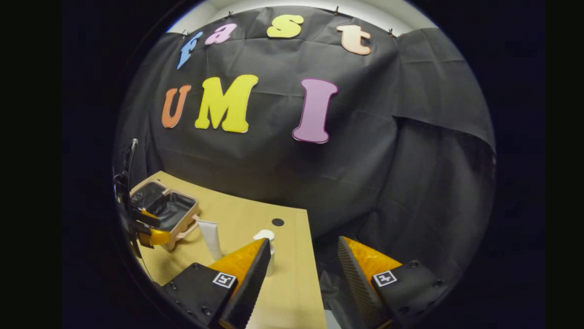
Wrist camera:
Can you tell how far the surface at [338, 217] is from the camera? Round it. Tell me briefly.
The depth is 82 cm.
I'd like the distance from the camera to the surface at [202, 178]. Round it. Tell me briefly.
Somewhere near 80 cm.
Which one's further back, the surface at [316, 161] or the surface at [297, 253]? Tell me briefly.
That's the surface at [316, 161].
Which one is less deep in the scene, the surface at [277, 204] or the surface at [272, 282]? Tell me briefly.
The surface at [272, 282] is closest.
How far from the camera would you say the surface at [339, 212] is? Round it. Tell me briefly.
That's 81 cm.
